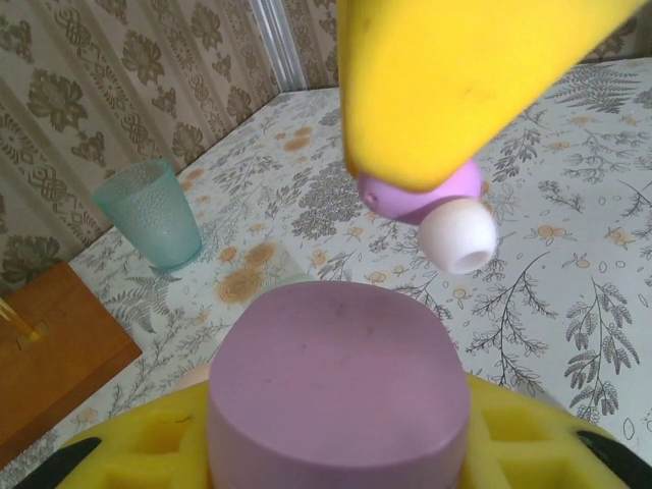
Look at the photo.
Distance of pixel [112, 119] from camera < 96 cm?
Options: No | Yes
Yes
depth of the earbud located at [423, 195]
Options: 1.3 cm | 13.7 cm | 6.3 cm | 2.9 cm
6.3 cm
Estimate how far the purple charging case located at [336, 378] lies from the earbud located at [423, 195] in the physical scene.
3.1 cm
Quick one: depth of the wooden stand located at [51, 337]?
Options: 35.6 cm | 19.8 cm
35.6 cm
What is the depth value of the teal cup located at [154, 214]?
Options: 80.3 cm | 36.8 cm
36.8 cm
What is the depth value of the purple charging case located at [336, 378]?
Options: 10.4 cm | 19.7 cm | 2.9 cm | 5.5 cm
5.5 cm
